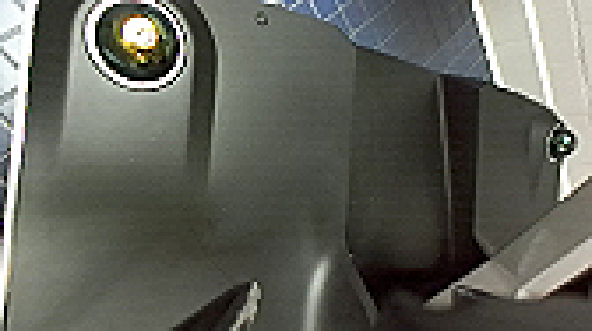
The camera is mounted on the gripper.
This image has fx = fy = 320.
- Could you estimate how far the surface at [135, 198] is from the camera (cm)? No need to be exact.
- 19cm
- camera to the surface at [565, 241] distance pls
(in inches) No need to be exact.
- 7in
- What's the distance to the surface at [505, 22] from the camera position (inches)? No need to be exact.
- 30in
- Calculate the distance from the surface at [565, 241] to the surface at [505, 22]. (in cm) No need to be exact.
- 79cm
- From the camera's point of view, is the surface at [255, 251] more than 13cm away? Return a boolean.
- true
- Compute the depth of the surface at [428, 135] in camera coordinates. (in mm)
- 385mm
